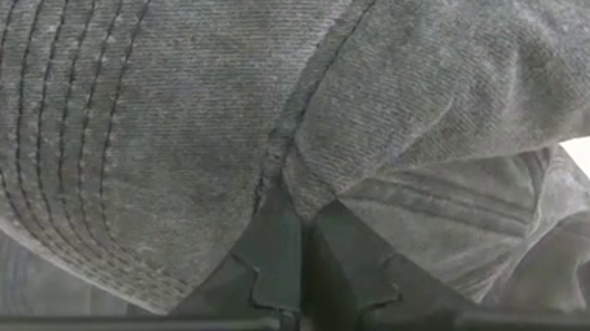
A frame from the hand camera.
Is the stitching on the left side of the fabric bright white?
No, the stitching is dark.
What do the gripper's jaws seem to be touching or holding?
Grey fabric, at a seam.
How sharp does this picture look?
It's a bit soft and low in resolution, though the weave and stitching can still be made out.
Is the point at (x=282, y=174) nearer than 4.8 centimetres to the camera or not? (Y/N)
N.
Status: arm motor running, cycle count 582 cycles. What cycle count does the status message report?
The status message reports a count of 582 cycles.
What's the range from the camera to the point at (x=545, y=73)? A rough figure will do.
I'd estimate 10 centimetres.
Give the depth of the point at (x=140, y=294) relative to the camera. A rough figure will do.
The point at (x=140, y=294) sits about 11 centimetres away.
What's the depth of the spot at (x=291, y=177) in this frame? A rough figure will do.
10 centimetres or so.
